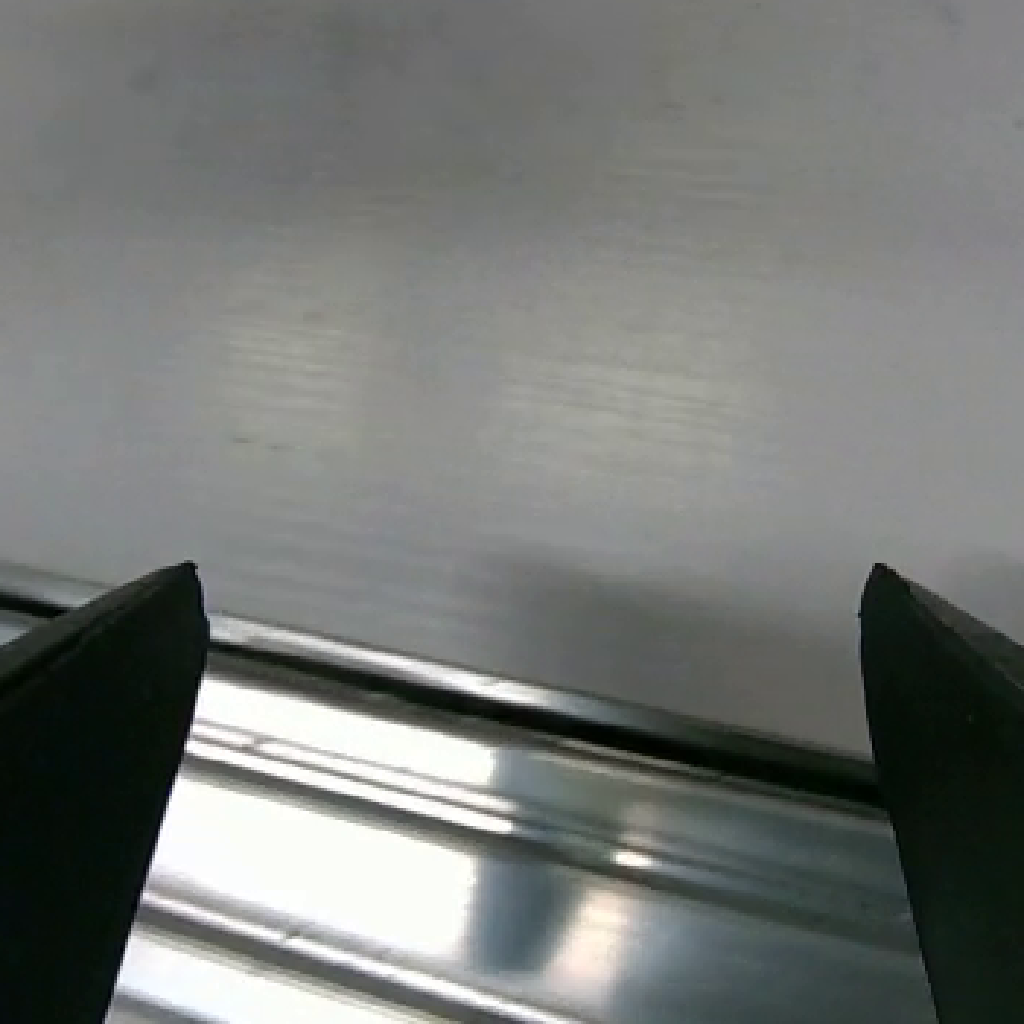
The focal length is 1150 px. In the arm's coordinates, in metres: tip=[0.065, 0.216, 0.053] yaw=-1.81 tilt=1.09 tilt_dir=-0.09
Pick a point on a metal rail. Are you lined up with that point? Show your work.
Metal rail: at (488, 850)
Spot straight below the gripper: (630, 628)
Gap right in the picture ≈ -0.026 m
Gap up in the picture ≈ -0.038 m
Picture right, in the arm's axes = (cos(yaw), sin(yaw)) = (cos(-1.81), sin(-1.81)) = (-0.237, -0.972)
Picture up, in the arm's axes = (-sin(yaw), cos(yaw)) = (0.972, -0.237)
Move = gap right · picture right + gap up · picture up = -0.026 · (-0.237, -0.972) + (-0.038) · (0.972, -0.237) = (-0.031, 0.034) m
Goal = tip + move = (0.065, 0.216) + (-0.031, 0.034) = (0.034, 0.250) m
Length of the move = √((-0.031)² + 0.034²) = 0.046 m
Lined up (within 0.02 m)? 0.046 ≥ 0.02, so no
